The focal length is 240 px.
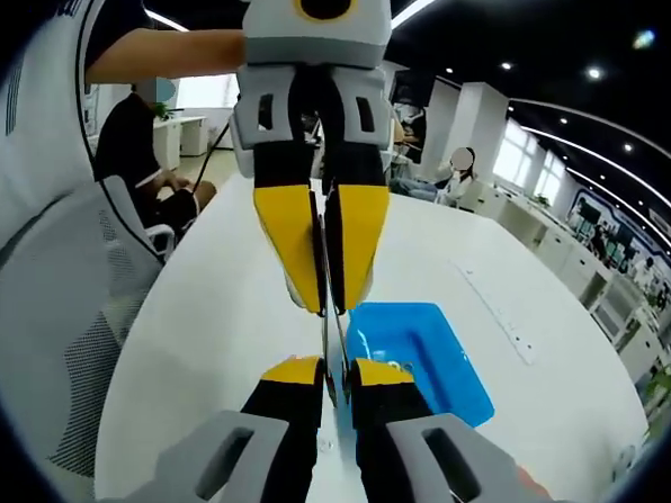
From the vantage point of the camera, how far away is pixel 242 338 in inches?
9.68

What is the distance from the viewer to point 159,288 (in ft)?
0.869

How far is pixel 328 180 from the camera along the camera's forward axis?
0.329ft

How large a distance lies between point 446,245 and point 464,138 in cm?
395.5

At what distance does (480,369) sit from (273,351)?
280mm

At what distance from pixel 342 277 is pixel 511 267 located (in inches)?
28.56

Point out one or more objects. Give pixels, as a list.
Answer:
- mesh chair [57,313]
- tweezers [334,337]

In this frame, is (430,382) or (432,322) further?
(432,322)

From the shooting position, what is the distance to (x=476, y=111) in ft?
9.913

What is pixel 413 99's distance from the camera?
1581mm

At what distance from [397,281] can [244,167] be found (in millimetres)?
354

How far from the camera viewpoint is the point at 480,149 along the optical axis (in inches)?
133.77

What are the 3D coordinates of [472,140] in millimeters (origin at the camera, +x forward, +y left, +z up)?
(3296, -2344, 1925)

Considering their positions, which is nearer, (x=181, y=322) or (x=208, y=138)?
(x=181, y=322)

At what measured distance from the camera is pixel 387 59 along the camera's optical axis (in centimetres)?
330.6

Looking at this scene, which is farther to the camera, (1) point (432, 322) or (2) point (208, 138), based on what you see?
(2) point (208, 138)

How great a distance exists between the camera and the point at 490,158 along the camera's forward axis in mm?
3504

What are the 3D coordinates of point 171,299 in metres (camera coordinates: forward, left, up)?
(0.257, 0.216, -0.064)
